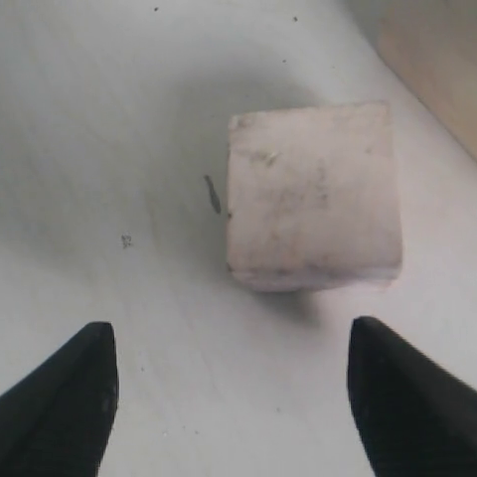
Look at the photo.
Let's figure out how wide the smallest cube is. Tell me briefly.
Maybe 3.8 centimetres.
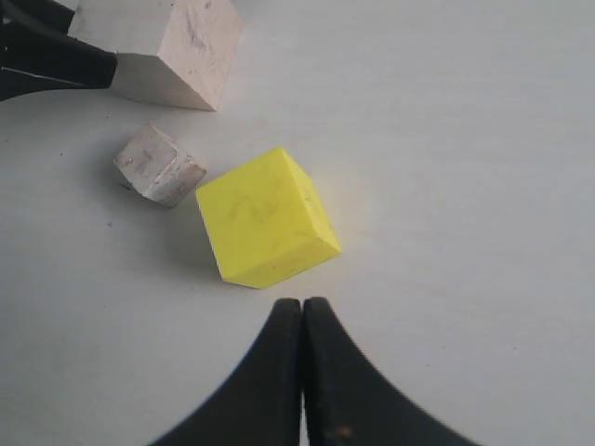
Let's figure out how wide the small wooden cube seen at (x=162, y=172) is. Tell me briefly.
Maybe 5.3 centimetres.
